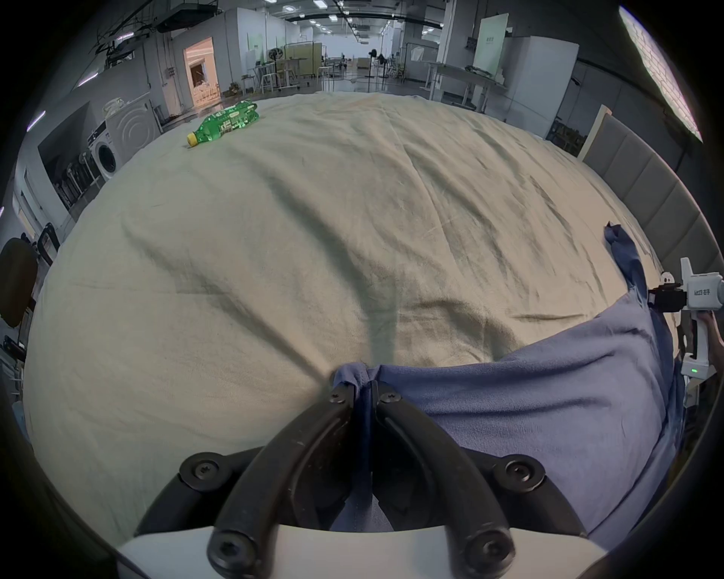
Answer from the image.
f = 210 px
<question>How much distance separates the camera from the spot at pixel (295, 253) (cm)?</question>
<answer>13.6</answer>
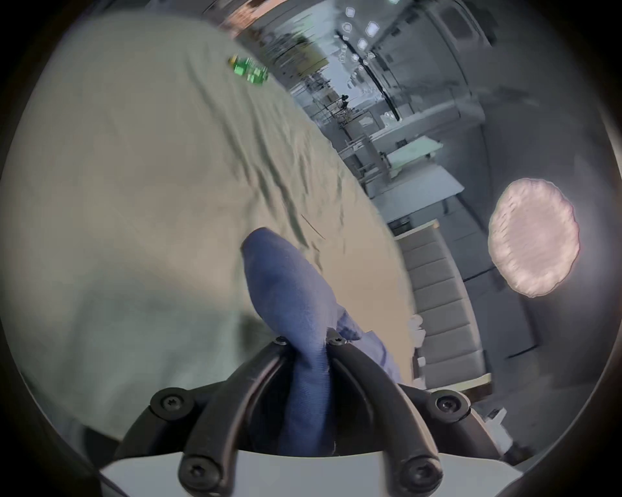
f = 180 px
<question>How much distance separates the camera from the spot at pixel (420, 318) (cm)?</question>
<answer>84.0</answer>
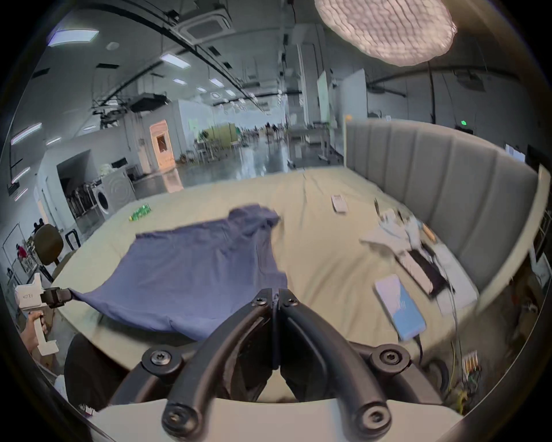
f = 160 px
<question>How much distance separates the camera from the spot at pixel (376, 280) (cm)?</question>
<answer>31.7</answer>
